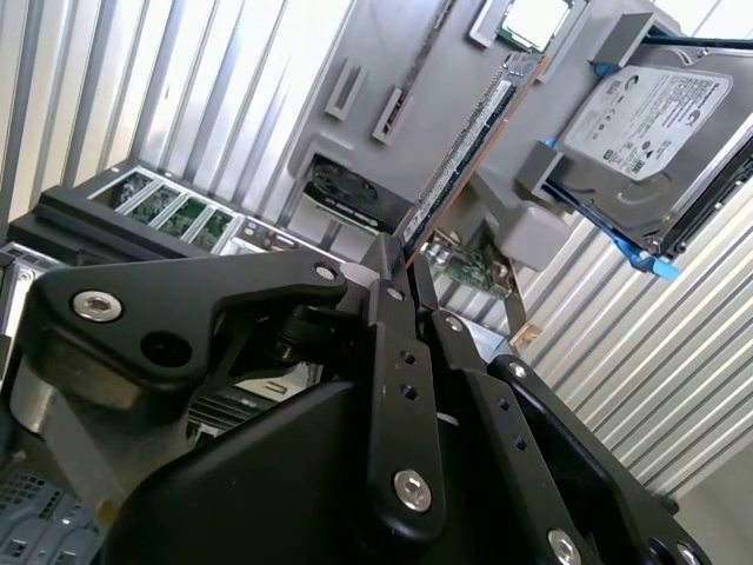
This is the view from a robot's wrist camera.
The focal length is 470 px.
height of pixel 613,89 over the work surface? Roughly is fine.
about 34 millimetres
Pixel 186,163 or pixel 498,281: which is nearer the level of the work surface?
pixel 186,163
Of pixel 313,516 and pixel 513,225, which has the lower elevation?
pixel 513,225
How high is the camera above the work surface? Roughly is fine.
about 354 millimetres
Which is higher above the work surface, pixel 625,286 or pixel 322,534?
pixel 322,534
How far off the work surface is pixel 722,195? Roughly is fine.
about 147 millimetres
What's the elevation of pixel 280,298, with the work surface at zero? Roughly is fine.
about 273 millimetres
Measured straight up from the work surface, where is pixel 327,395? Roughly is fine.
about 291 millimetres
